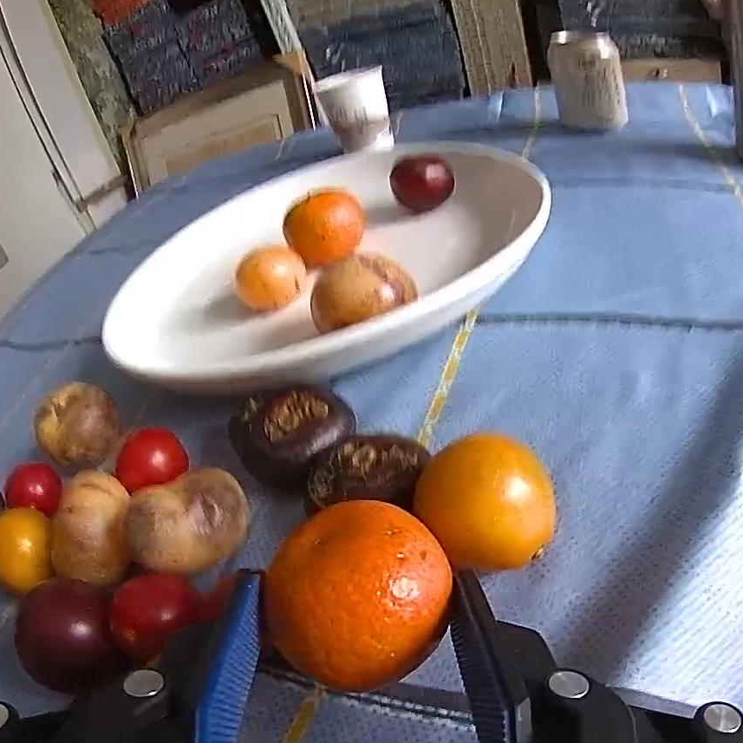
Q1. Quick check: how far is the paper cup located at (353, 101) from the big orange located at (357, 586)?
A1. 48.5 cm.

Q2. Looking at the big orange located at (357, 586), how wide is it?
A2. 4.1 cm.

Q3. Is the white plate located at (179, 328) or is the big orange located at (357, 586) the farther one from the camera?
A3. The white plate.

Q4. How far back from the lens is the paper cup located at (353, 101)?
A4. 43.2 cm.

